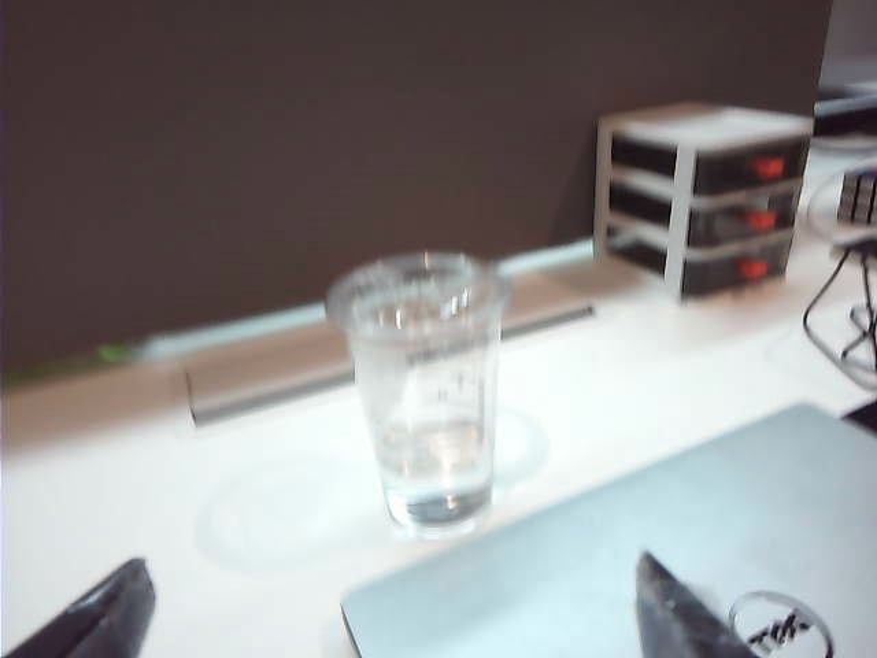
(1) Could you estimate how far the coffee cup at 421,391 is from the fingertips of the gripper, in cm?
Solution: I'd put it at 20.6 centimetres.
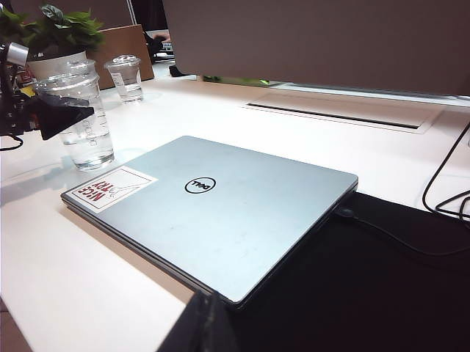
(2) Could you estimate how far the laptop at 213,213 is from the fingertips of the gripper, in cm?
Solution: I'd put it at 27.4 centimetres.
